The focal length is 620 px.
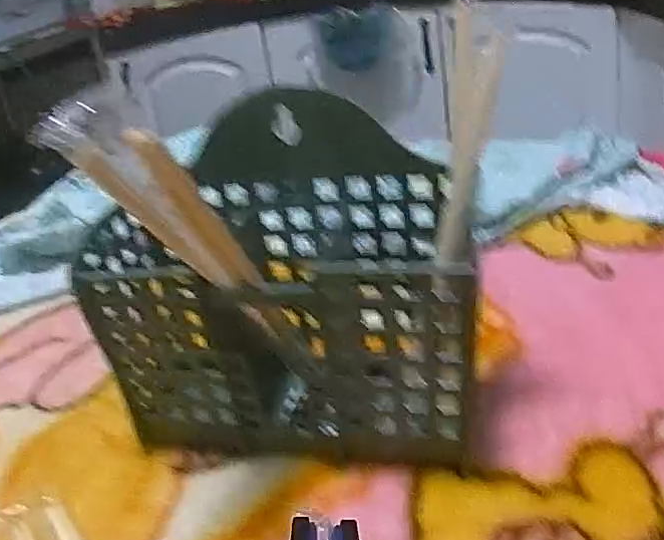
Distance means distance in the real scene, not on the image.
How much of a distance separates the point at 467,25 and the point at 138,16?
1398 millimetres

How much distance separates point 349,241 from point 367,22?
1123mm

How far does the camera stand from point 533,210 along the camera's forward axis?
1.603ft

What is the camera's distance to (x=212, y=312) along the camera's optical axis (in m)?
0.253

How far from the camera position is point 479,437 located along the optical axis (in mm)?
284

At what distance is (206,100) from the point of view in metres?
1.497

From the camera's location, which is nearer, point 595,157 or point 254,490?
point 254,490

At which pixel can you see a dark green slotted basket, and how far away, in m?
[309,351], 0.254 m

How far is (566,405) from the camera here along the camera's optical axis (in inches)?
11.61

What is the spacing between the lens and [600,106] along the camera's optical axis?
130.7cm

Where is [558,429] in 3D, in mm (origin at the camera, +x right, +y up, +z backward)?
(112, -75, -280)

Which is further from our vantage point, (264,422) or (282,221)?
(282,221)

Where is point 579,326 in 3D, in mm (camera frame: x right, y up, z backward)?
(151, -30, -354)

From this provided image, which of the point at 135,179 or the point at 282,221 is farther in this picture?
the point at 282,221

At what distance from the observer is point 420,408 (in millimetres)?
258

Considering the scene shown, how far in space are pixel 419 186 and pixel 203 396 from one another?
0.141 meters

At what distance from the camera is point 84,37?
4.574 feet

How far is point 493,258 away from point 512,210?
6.3 cm
